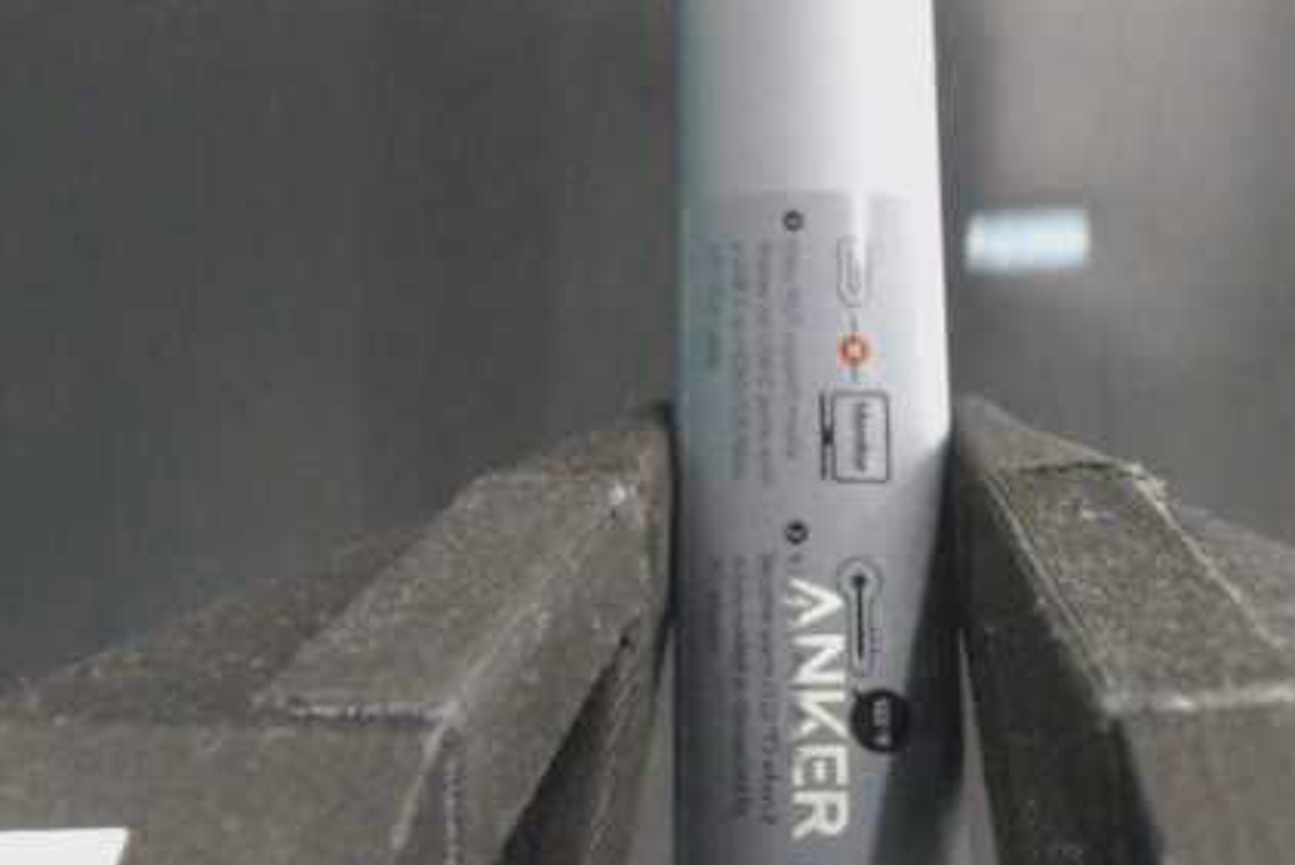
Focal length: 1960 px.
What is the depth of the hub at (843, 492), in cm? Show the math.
Physical size ≈ 2.0 cm
Edge pixels: (679, 497), (944, 489)
Apparent size = √((944 − 679)² + (497 − 489)²) = 265 px
Depth = focal length × physical size / apparent size = 1960 × 2.0 / 265 = 14.8 cm
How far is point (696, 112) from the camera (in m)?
0.155
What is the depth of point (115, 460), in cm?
29.0
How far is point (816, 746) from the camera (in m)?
0.140
